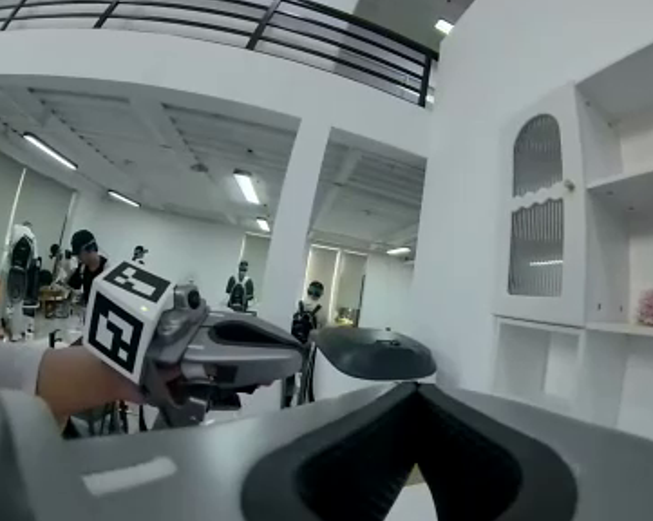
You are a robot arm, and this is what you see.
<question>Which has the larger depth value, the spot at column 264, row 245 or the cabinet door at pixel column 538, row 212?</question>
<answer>the spot at column 264, row 245</answer>
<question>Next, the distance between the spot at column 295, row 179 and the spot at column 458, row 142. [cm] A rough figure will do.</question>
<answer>roughly 104 cm</answer>
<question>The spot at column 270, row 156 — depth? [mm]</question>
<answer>roughly 2965 mm</answer>
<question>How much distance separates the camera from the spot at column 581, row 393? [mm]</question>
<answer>roughly 369 mm</answer>
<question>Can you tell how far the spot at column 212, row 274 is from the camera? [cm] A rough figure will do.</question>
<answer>roughly 539 cm</answer>
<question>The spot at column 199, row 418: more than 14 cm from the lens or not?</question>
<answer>yep</answer>
